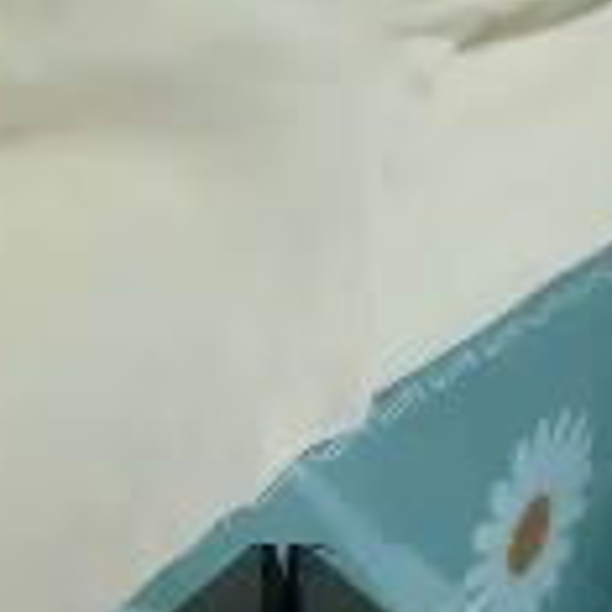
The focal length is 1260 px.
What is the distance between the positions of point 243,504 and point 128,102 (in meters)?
0.134

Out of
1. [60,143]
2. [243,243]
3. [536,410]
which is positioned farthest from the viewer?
[536,410]

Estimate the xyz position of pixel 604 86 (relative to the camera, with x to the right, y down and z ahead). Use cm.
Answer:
(11.3, -8.3, 48.5)

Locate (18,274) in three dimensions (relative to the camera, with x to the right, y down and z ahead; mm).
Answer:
(-62, -7, 274)

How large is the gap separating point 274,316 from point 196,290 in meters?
0.037

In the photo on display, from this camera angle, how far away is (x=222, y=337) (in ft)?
1.110

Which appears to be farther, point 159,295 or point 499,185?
point 499,185

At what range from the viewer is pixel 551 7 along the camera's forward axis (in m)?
0.433

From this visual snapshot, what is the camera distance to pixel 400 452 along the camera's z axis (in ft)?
1.436

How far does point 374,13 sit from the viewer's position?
354mm

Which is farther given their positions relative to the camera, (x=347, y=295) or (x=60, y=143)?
(x=347, y=295)

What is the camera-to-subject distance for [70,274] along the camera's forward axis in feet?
0.941

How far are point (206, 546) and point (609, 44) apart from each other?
0.817 ft

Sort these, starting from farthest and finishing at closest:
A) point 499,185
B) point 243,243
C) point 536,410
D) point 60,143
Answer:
point 536,410, point 499,185, point 243,243, point 60,143

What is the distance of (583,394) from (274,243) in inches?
10.34

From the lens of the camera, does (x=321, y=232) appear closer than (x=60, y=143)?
No

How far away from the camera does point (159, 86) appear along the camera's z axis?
0.293 m

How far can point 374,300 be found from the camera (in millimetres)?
396

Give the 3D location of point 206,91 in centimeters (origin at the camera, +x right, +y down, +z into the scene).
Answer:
(-2.4, -5.2, 30.7)

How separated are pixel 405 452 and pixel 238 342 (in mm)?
119

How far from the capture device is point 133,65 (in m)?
0.285

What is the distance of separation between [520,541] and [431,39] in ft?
0.841

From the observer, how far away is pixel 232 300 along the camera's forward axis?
0.337 meters
